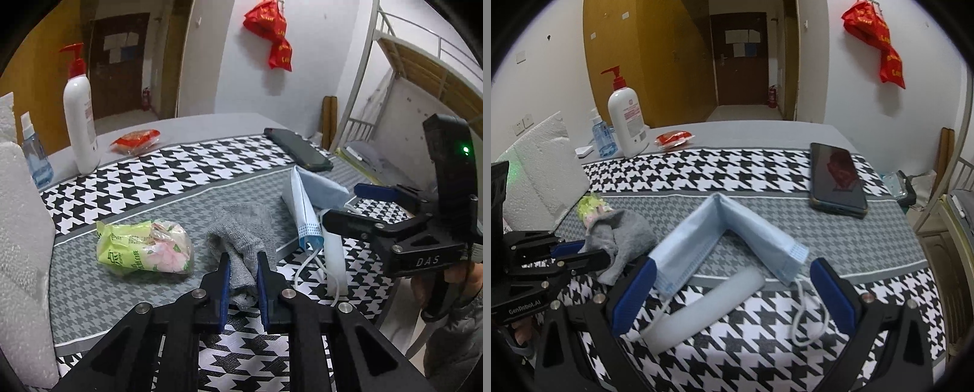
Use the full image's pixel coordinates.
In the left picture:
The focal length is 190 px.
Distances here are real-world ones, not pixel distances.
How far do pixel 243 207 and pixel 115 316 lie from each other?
0.136 m

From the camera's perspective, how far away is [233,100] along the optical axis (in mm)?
1215

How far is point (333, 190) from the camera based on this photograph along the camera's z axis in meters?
0.212

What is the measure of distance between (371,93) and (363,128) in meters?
0.602

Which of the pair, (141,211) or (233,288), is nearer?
(233,288)

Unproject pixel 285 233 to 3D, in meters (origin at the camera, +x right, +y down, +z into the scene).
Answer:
(0.044, 0.025, 0.190)

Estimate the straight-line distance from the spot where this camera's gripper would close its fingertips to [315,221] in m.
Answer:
0.072

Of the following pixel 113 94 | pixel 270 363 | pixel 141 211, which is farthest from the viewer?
pixel 113 94

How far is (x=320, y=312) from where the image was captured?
66mm

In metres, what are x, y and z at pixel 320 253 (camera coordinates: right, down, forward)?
(0.081, 0.045, 0.178)

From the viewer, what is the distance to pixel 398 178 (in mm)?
1228

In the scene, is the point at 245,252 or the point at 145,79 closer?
the point at 245,252

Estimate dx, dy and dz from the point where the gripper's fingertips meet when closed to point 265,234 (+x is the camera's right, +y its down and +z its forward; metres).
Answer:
(0.017, -0.017, 0.003)

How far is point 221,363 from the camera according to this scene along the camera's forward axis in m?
0.094

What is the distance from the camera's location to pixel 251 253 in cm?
11.1

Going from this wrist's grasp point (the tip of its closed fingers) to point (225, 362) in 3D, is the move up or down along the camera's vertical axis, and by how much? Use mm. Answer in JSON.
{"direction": "down", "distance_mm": 69}

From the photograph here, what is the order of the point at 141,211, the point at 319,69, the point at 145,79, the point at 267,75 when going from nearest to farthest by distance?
the point at 141,211 → the point at 267,75 → the point at 319,69 → the point at 145,79

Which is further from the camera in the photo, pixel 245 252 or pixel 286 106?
pixel 286 106

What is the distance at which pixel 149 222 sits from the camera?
13.6 cm

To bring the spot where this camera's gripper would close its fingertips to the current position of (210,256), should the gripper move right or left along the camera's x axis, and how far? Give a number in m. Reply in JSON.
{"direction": "left", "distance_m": 0.028}

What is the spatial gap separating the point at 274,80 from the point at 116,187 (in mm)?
1538

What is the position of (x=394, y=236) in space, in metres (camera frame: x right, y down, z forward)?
(0.099, 0.017, 0.090)

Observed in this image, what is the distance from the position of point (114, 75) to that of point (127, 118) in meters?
1.004

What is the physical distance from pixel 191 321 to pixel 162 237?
7.9cm

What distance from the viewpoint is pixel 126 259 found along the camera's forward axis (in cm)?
10.7

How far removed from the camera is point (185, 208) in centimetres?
19.1

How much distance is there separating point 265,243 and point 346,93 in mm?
2476
